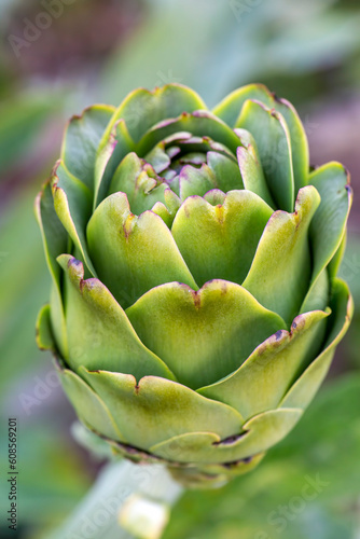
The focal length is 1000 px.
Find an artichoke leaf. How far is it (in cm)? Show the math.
Pixel: (52, 252)
Opposite edges: (45, 183), (63, 354)
Apparent span = √((63 − 45)² + (354 − 183)²) = 172 px
Physical span ≈ 4.7 cm
Distance from the camera = focal length × physical span ÷ apparent span = 1000 × 4.7 ÷ 172 = 27.3 cm
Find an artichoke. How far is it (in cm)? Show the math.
Pixel: (194, 275)
Opposite edges: (191, 91), (197, 485)
Apparent span = √((197 − 191)² + (485 − 91)²) = 394 px
Physical span ≈ 10.4 cm
Distance from the camera = focal length × physical span ÷ apparent span = 1000 × 10.4 ÷ 394 = 26.4 cm
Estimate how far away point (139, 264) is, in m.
0.257
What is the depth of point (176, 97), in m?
0.287
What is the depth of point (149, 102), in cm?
28.5
